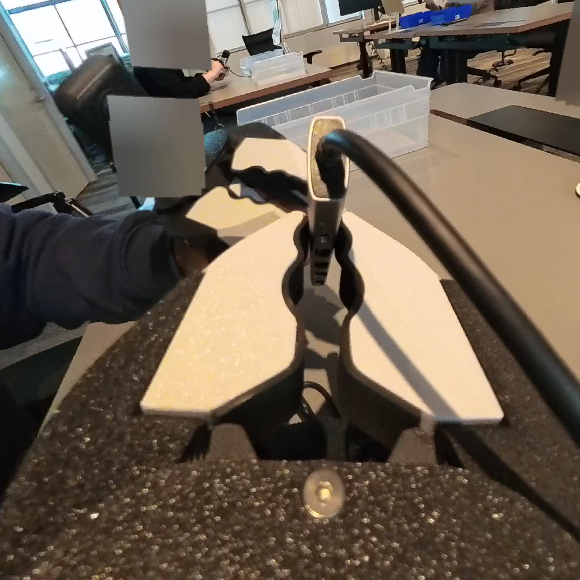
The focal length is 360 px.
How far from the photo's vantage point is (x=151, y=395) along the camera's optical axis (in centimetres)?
7.1

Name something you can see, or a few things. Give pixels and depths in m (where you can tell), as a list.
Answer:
- black mat (558,129): 0.463 m
- clear plastic bin (357,106)
- slim grey USB hub (326,180): 0.085 m

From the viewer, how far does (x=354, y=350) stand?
77mm

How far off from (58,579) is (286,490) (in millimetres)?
27

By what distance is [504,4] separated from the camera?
3.408 metres

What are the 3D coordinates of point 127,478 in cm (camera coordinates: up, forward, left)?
(-2.7, 6.1, 2.3)

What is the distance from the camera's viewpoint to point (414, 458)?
0.198ft

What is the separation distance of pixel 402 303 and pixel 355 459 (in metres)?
0.158

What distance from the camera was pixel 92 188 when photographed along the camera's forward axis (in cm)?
386.9

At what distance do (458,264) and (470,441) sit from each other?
3.1 centimetres

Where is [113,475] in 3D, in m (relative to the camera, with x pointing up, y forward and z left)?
(-0.027, 0.062, 0.026)

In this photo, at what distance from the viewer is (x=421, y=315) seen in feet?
0.276

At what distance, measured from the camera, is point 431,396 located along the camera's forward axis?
69 mm

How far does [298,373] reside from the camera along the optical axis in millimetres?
76
